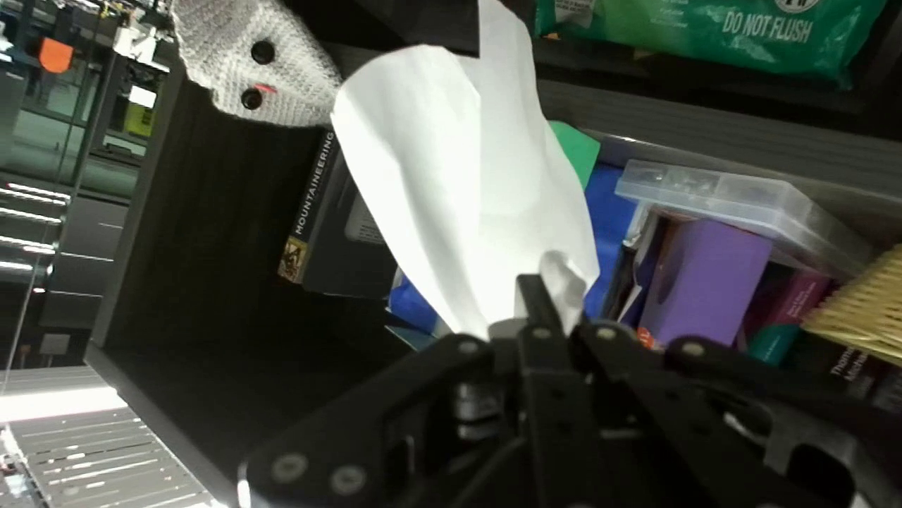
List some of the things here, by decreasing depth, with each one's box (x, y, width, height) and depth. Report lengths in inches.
black book: [278, 131, 119, 167], 25.7 in
gray crocheted plush toy: [172, 0, 169, 126], 15.8 in
black book: [781, 331, 110, 70], 14.3 in
green wipes package: [536, 0, 349, 82], 13.5 in
purple box: [638, 220, 134, 129], 11.4 in
clear plastic case: [616, 160, 259, 121], 10.7 in

